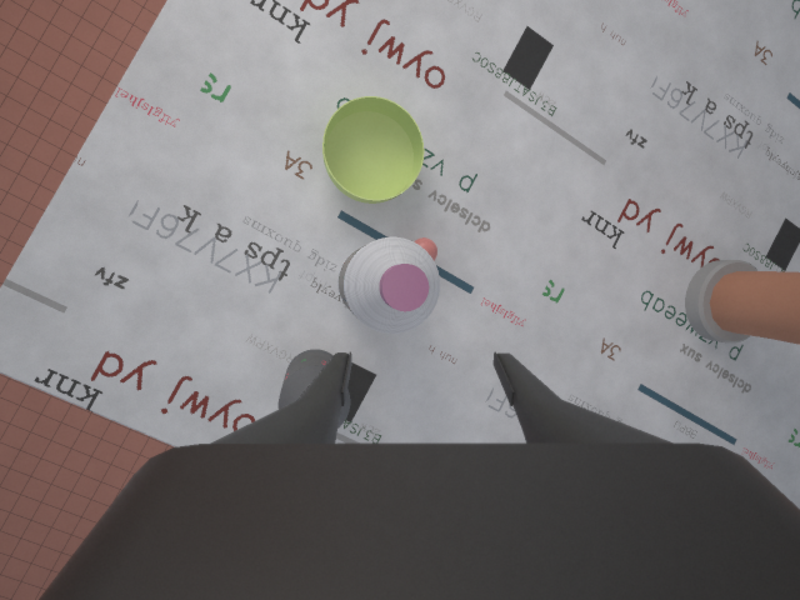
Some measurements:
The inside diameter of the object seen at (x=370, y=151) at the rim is 3.3 inches.
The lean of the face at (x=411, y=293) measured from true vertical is 90 deg.
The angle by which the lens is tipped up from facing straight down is 12 deg.
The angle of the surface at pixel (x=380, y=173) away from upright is 90 deg.
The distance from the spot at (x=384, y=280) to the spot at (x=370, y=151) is 7.0 inches.
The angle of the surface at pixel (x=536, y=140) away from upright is 90 deg.
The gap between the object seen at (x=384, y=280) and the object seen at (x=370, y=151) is 1.4 inches.
